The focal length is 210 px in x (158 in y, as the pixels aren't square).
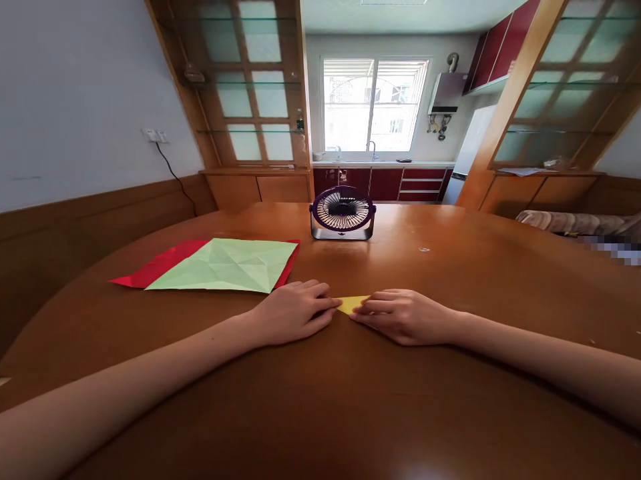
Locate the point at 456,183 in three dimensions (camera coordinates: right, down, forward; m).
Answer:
(1.577, -0.877, 2.368)

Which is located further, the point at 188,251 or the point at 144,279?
the point at 188,251

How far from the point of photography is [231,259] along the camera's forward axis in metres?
0.473

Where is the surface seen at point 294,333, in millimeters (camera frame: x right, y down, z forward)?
(-29, 142, 244)

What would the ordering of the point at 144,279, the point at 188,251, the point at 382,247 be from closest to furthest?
the point at 144,279 → the point at 188,251 → the point at 382,247

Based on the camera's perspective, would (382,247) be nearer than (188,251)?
No

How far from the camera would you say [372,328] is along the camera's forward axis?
0.279 metres

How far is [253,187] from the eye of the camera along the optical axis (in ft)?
5.868

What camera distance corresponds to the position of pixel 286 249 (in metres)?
0.498

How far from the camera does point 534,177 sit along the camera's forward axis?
5.099 feet

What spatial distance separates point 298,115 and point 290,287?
1.847 metres

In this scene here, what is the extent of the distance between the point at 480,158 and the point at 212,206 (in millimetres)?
2360

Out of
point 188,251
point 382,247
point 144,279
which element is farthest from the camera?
point 382,247

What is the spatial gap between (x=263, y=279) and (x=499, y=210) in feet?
6.810

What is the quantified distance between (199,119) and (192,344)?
7.035ft

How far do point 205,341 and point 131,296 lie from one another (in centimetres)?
24.2

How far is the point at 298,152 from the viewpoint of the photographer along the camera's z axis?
1.834 metres

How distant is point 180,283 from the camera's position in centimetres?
38.9

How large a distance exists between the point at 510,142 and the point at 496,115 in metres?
0.288

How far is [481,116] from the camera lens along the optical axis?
225.3 centimetres

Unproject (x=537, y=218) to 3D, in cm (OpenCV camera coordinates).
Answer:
(141.7, -18.9, 129.2)

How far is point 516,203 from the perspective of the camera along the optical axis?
1629 mm
